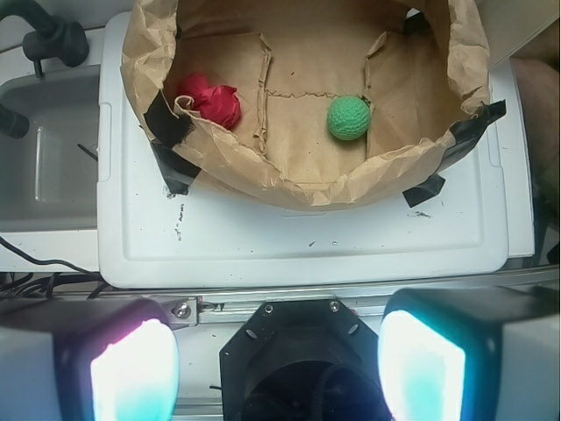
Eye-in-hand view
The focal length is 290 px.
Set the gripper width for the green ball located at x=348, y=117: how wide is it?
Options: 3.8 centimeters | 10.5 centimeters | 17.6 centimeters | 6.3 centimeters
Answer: 3.8 centimeters
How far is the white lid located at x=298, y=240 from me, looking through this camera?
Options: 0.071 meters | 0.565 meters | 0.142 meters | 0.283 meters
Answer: 0.283 meters
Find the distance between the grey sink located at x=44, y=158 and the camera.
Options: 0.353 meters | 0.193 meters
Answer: 0.353 meters
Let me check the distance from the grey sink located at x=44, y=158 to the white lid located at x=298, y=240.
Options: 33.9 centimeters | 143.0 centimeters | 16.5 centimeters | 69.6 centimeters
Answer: 33.9 centimeters
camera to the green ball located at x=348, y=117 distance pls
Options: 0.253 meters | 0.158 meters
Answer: 0.253 meters
